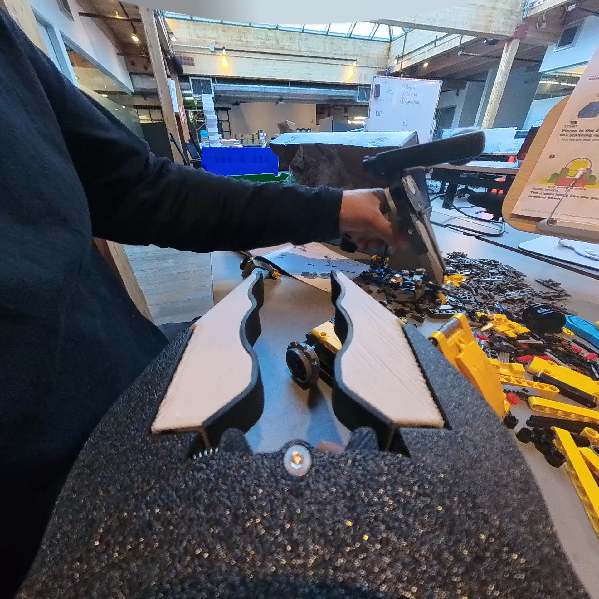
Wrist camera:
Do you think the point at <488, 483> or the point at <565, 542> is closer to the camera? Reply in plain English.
Closer: the point at <488, 483>

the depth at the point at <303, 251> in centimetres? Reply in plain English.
I'd estimate 47.4 cm.

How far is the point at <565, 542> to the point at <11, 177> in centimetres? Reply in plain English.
Looks like 36.2 cm.

